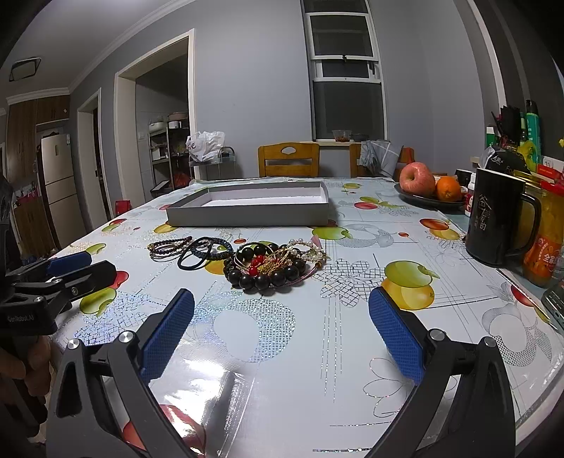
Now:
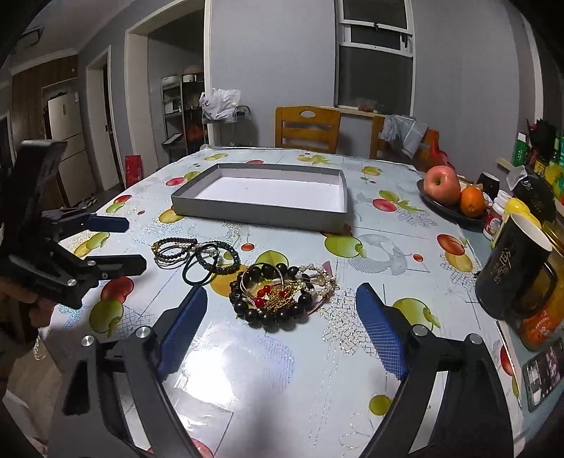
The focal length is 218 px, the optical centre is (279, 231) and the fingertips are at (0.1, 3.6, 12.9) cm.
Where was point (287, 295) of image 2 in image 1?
[280, 259]
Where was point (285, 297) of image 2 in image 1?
[278, 261]
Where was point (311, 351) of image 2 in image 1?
[310, 307]
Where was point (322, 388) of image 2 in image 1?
[328, 337]
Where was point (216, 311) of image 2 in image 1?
[211, 287]
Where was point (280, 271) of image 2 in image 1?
[272, 249]
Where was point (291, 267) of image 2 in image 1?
[282, 245]
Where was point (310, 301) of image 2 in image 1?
[303, 266]
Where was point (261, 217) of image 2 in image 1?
[250, 219]
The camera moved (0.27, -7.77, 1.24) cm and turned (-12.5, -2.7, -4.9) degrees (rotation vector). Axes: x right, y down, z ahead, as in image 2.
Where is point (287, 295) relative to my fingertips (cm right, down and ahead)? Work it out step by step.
In image 1: (280, 259)
Lens distortion: small
Corrected for the turn = (280, 259) rotated by (12.5, 2.7, 4.9) degrees = (290, 212)
Parallax in y = 212 − 295 = -83 px
Pixels from centre = 212 − 231 = -19 px
Depth = (focal length × move down − pixels from centre × move ahead) ÷ parallax = (218 × (-7.77) − (-19) × 1.24) ÷ (-83) = (-1693.86 − (-23.56)) ÷ (-83) = -1670.3 ÷ (-83) = 20.1 cm
Right of the camera ≈ 0.8 cm
Down from the camera ≈ 6.1 cm
From the fingertips = (right, down, depth) − fingertips = (0.8, 6.1, 20.1) − (0.1, 3.6, 12.9) = (0.7, 2.5, 7.2) cm
Would the fingertips close on that exact spot? no
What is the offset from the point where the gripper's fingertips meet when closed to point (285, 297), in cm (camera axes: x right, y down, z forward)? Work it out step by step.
In image 1: (278, 261)
Lens distortion: small
Corrected for the turn = (278, 261) rotated by (12.5, 2.7, 4.9) degrees = (288, 214)
Parallax in y = 214 − 297 = -83 px
Pixels from centre = 214 − 231 = -17 px
Depth = (focal length × move down − pixels from centre × move ahead) ÷ parallax = (218 × (-7.77) − (-17) × 1.24) ÷ (-83) = (-1693.86 − (-21.08)) ÷ (-83) = -1672.78 ÷ (-83) = 20.2 cm
Right of the camera ≈ 0.5 cm
Down from the camera ≈ 6.3 cm
From the fingertips = (right, down, depth) − fingertips = (0.5, 6.3, 20.2) − (0.1, 3.6, 12.9) = (0.4, 2.7, 7.3) cm
Would the fingertips close on that exact spot? no
